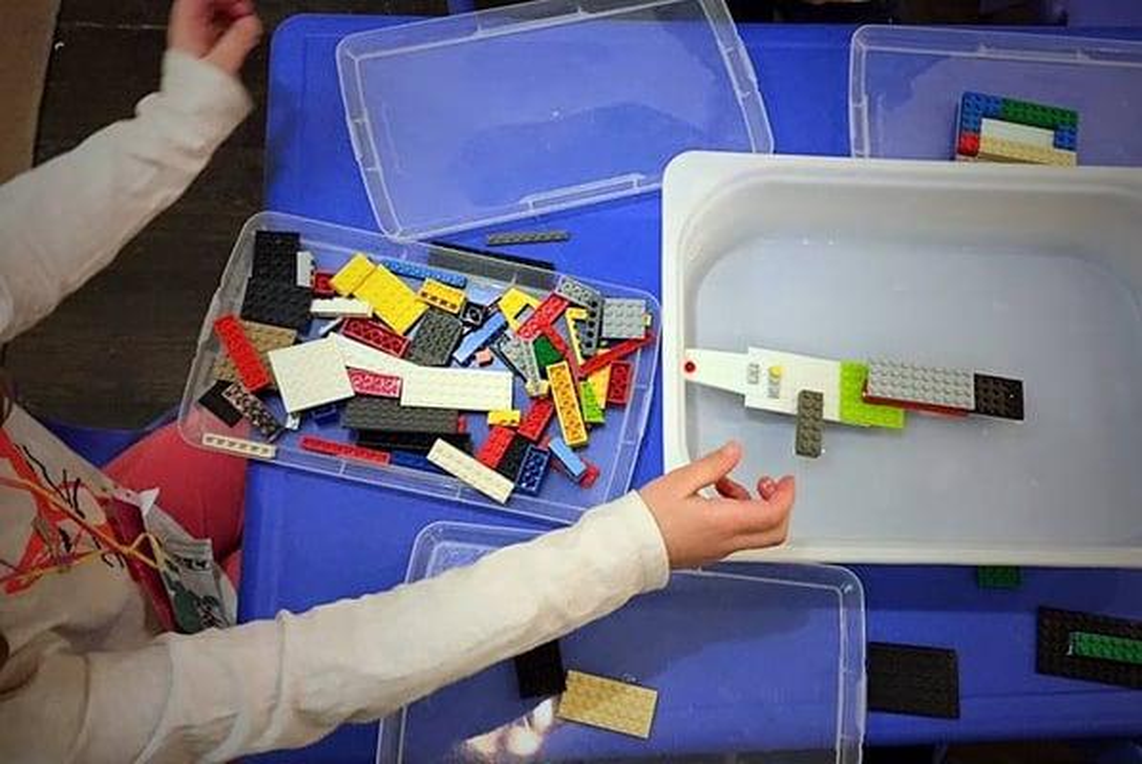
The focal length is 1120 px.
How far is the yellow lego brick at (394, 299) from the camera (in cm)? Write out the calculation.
Opposite edges: (365, 279), (416, 322)
Actual size ≈ 5.8 cm
Apparent size = √((416 - 365)² + (322 - 279)²) = 67 px
Distance = focal length × actual size / apparent size = 1120 × 5.8 / 67 = 97.0 cm
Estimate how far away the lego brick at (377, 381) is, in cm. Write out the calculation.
Opposite edges: (349, 379), (401, 388)
Actual size ≈ 4.5 cm
Apparent size = √((401 - 349)² + (388 - 379)²) = 53 px
Distance = focal length × actual size / apparent size = 1120 × 4.5 / 53 = 95.1 cm
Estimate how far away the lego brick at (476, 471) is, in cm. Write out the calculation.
Opposite edges: (430, 448), (511, 496)
Actual size ≈ 7.6 cm
Apparent size = √((511 - 430)² + (496 - 448)²) = 94 px
Distance = focal length × actual size / apparent size = 1120 × 7.6 / 94 = 90.6 cm
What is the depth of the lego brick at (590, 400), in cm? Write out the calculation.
Opposite edges: (584, 380), (597, 425)
Actual size ≈ 3.9 cm
Apparent size = √((597 - 584)² + (425 - 380)²) = 47 px
Distance = focal length × actual size / apparent size = 1120 × 3.9 / 47 = 92.9 cm
